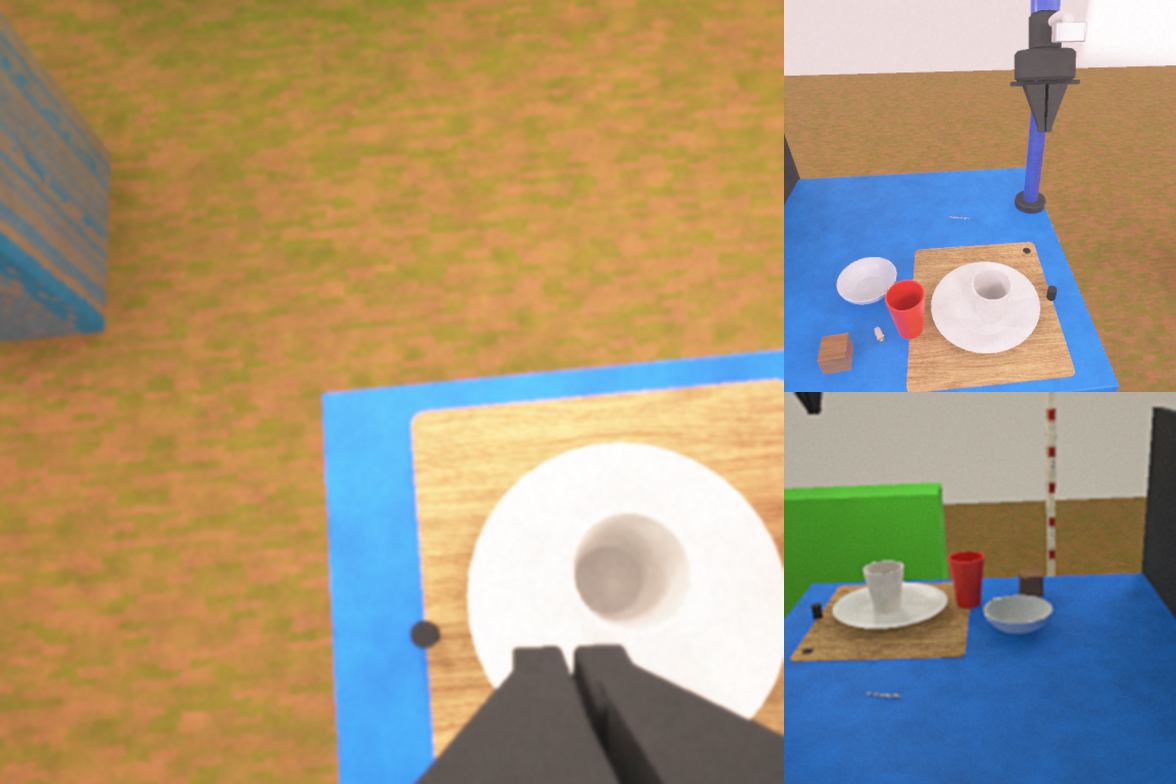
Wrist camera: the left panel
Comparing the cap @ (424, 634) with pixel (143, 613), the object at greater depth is pixel (143, 613).
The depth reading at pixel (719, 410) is 0.52m.
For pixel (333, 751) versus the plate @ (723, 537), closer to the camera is the plate @ (723, 537).
